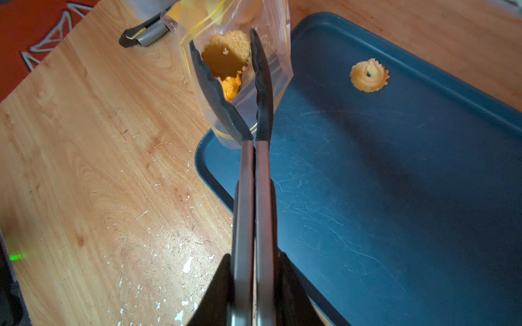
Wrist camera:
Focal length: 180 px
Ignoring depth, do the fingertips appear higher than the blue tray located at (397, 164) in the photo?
no
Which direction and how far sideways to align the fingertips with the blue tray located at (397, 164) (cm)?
15.7 cm to the right
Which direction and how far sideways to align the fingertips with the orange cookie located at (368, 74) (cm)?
13.8 cm to the right
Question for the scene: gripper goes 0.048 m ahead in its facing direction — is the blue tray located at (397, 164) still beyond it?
yes
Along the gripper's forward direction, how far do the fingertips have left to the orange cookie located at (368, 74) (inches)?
7.2 in
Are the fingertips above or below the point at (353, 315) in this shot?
above
